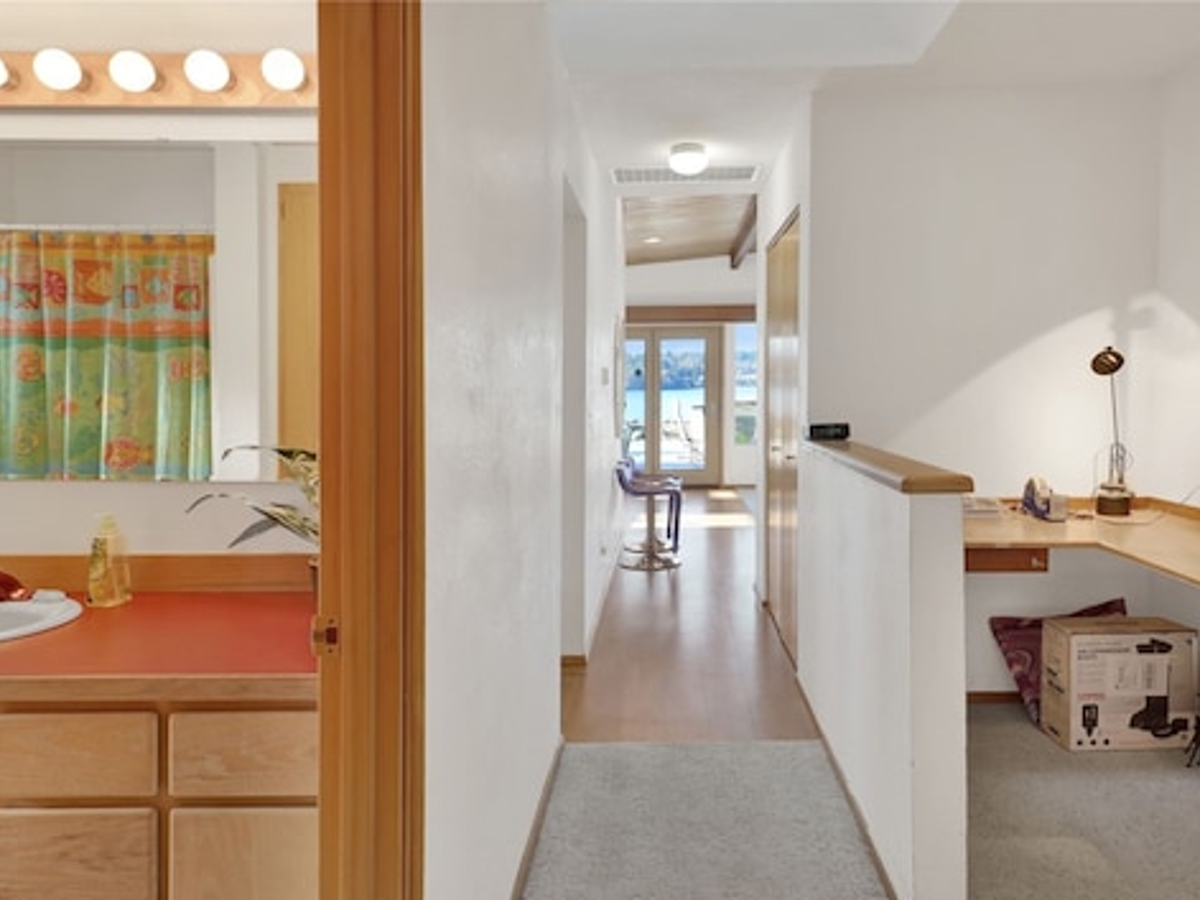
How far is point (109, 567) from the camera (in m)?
1.93
